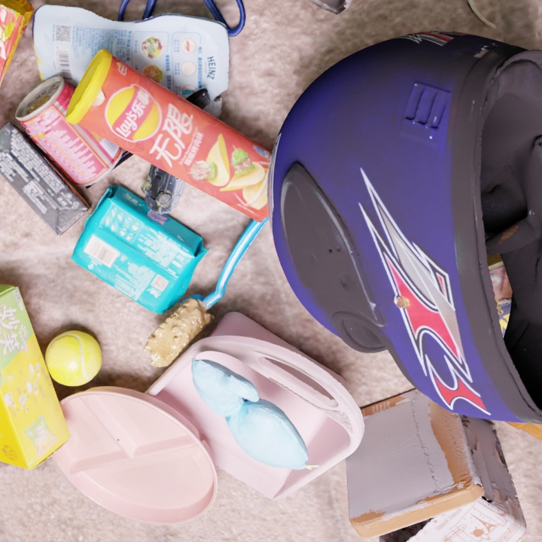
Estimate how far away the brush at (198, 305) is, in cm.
74.3
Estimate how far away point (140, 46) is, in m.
0.66
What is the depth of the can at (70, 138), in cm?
69.1
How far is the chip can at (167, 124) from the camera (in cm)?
64.9
